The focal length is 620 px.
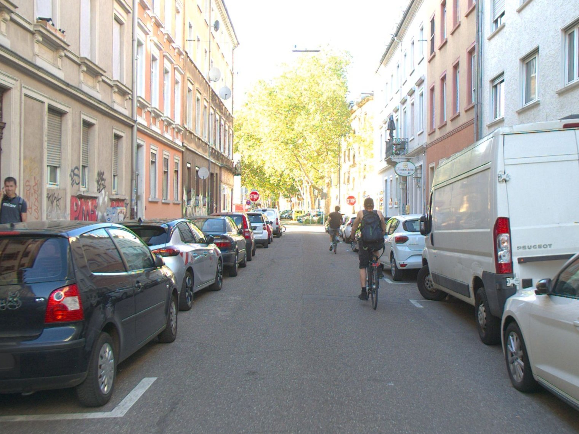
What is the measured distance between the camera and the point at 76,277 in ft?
16.0

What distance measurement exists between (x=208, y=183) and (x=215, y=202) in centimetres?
328

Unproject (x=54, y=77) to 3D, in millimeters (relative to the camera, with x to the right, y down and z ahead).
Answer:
(-5315, -3020, 14247)

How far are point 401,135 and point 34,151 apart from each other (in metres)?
27.4

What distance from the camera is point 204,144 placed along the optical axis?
119ft

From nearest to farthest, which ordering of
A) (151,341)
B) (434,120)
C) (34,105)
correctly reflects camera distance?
1. (151,341)
2. (34,105)
3. (434,120)

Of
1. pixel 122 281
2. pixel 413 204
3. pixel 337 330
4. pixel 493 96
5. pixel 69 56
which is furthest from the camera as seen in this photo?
pixel 413 204

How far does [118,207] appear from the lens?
19869 mm

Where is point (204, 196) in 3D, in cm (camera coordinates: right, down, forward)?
(-512, -119, 3752)

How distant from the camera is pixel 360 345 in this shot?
288 inches

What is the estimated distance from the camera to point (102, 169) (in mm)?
18181

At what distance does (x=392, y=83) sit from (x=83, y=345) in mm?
40229

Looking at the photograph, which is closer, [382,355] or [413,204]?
[382,355]

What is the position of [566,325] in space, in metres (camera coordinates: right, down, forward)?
(2.06, 0.77, 4.49)

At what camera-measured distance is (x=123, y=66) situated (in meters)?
20.4

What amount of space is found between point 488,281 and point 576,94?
7980 millimetres

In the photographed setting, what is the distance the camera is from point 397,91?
130 feet

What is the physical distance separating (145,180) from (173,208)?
5.12 meters

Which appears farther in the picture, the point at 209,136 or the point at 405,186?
the point at 209,136

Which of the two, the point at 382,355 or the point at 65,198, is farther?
the point at 65,198

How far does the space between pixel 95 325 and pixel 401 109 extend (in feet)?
115

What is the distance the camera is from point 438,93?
27185 millimetres

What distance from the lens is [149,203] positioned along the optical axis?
78.2 ft
